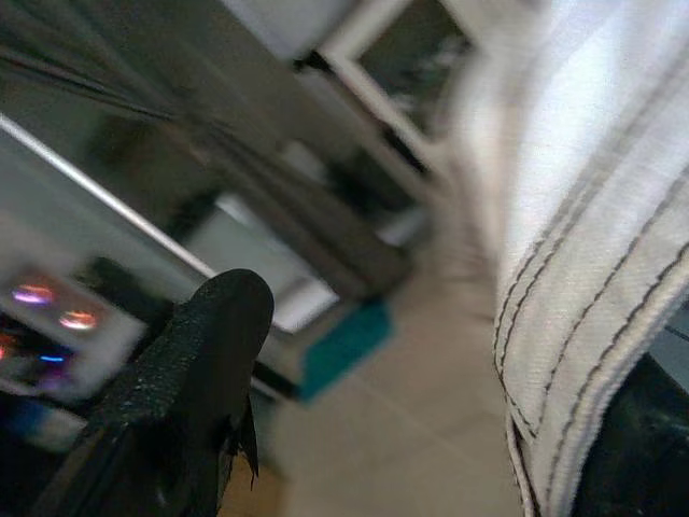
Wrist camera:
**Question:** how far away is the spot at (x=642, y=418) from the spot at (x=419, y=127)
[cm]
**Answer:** 102.9

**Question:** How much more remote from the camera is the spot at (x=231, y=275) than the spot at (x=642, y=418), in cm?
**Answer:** 3.9

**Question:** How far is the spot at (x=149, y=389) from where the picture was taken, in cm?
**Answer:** 6.1

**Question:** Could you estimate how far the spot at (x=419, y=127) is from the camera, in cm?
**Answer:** 102.6

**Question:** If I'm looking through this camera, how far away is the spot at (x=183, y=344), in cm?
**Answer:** 6.8

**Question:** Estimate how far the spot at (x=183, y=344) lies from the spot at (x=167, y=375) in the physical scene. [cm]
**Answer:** 0.6

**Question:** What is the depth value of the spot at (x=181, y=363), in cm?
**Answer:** 6.5

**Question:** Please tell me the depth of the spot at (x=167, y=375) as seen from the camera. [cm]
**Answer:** 6.3

